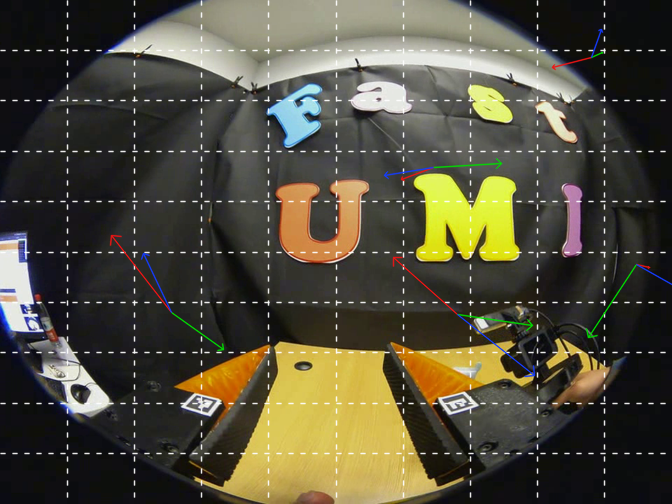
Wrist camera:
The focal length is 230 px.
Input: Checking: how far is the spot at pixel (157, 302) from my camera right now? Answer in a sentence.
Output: The depth of the spot at pixel (157, 302) is 48 centimetres.
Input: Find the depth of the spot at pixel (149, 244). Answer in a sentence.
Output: The depth of the spot at pixel (149, 244) is 48 centimetres.
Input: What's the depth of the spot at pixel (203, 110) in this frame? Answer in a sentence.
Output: The image puts the spot at pixel (203, 110) at a depth of 59 centimetres.
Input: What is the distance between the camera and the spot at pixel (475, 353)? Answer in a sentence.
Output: From the lens, the spot at pixel (475, 353) is about 55 centimetres away.
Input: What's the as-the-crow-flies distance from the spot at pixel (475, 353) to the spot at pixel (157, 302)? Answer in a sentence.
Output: The distance from the spot at pixel (475, 353) to the spot at pixel (157, 302) is 100 centimetres.
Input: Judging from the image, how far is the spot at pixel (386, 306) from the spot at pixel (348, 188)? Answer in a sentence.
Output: Measured in 3D, the distance from the spot at pixel (386, 306) to the spot at pixel (348, 188) is 43 centimetres.
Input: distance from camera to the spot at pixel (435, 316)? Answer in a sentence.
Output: In camera coordinates, the spot at pixel (435, 316) has a depth of 62 centimetres.
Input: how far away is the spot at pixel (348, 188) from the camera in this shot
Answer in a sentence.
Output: The distance from the camera to the spot at pixel (348, 188) is 68 centimetres.
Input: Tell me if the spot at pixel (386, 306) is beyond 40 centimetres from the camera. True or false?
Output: True.
